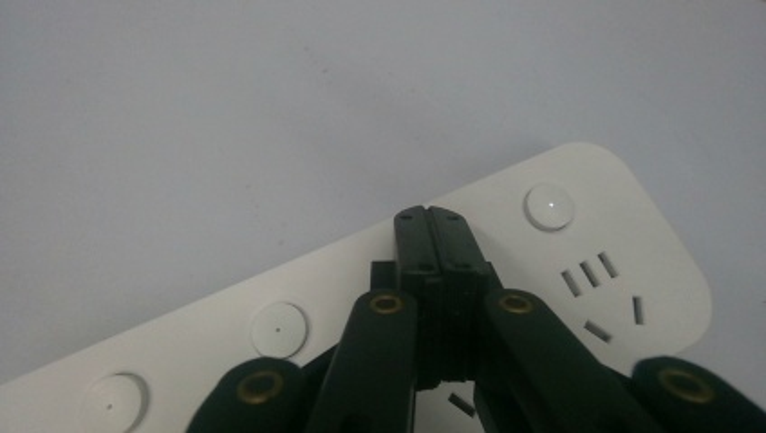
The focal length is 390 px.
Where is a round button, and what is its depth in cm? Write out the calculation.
Position in the image: (550, 204)
Opposite edges: (524, 207), (573, 207)
Apparent span = 573 - 524 = 49 px
Real span ≈ 1.5 cm
Distance = focal length × real span / apparent span = 390 × 1.5 / 49 = 11.9 cm
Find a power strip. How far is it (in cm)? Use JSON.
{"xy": [580, 246], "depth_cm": 11.3}
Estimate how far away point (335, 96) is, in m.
0.16
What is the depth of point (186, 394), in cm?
9.6
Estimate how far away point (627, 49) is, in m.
0.18
